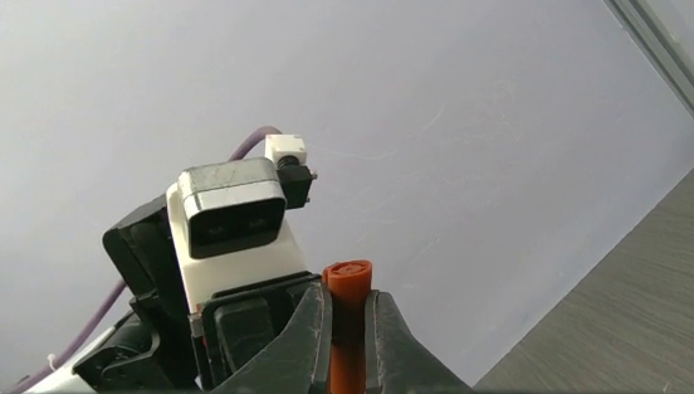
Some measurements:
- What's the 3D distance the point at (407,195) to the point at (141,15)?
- 412 mm
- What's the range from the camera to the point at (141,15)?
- 698 mm
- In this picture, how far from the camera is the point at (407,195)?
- 758 mm
